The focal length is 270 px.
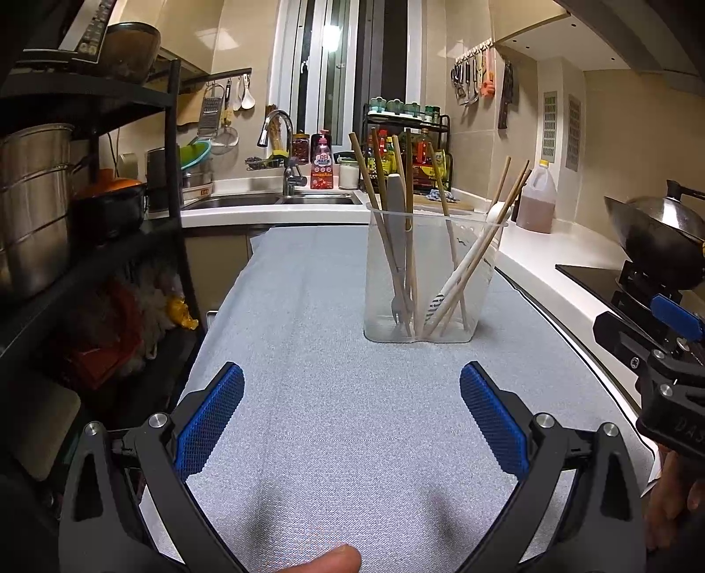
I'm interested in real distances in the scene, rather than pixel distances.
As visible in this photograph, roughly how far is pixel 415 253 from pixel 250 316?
22.9 centimetres

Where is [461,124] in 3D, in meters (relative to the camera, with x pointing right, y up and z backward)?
(0.477, 0.708, -0.959)

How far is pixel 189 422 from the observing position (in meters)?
0.07

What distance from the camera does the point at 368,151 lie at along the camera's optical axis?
1104 millimetres

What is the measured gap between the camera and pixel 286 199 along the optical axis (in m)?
1.06

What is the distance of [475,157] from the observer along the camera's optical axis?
901 millimetres

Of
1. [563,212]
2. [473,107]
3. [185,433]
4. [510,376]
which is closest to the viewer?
[185,433]

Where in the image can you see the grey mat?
[334, 423]

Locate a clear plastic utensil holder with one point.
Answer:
(429, 273)

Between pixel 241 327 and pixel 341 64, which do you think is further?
pixel 341 64

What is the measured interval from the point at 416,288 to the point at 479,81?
39.93 inches

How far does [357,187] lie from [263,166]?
1.445 ft

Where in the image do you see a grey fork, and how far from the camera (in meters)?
[396,246], 0.265 meters

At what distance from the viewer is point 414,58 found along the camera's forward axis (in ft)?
3.35

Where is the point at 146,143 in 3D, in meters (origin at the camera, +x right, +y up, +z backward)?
(-0.900, 0.624, -0.797)

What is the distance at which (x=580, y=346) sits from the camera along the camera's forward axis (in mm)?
280

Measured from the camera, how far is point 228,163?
1126mm

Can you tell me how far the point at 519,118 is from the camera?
2.360 ft

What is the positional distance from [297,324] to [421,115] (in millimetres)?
1144

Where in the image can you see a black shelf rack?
(110, 247)

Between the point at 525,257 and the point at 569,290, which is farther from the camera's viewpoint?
the point at 525,257

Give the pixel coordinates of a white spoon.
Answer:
[458,273]
